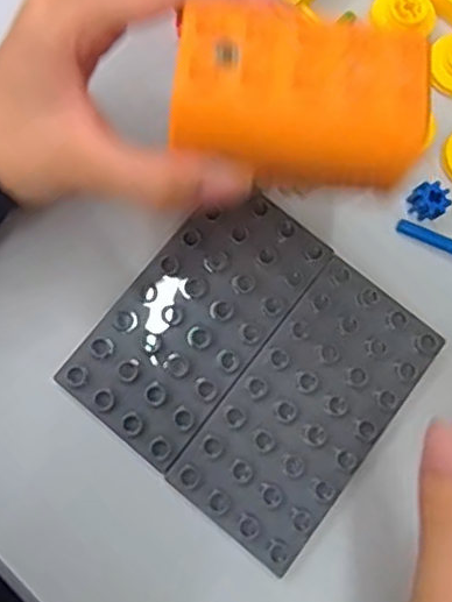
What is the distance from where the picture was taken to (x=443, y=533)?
241 millimetres

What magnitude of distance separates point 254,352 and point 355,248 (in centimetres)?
7.4

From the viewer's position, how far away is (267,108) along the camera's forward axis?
0.219 meters

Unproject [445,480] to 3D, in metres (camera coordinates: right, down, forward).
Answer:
(0.069, 0.056, 0.244)

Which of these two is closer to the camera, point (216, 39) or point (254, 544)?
point (216, 39)

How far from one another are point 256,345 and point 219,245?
0.048m

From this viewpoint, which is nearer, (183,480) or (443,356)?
(183,480)

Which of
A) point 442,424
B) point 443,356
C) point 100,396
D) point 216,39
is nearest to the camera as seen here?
point 216,39

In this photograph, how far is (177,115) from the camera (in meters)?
0.220

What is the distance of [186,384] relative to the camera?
1.059ft

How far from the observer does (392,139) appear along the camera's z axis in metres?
0.220

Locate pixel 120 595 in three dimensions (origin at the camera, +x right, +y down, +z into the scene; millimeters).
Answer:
(-48, 128, 330)

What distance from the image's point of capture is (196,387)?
0.323 meters

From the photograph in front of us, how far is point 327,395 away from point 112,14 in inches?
7.45

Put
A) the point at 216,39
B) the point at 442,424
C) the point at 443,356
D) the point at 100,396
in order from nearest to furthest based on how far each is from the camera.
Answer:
1. the point at 216,39
2. the point at 442,424
3. the point at 100,396
4. the point at 443,356

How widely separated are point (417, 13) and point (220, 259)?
0.161 m

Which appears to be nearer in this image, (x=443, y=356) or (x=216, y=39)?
(x=216, y=39)

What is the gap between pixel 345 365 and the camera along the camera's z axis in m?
0.331

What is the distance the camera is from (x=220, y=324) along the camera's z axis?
0.328 metres

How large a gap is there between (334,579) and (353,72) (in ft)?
0.727

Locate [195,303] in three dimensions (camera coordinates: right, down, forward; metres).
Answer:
(-0.015, 0.000, 0.327)

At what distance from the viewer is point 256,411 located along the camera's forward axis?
1.058 feet

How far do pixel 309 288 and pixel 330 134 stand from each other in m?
0.120
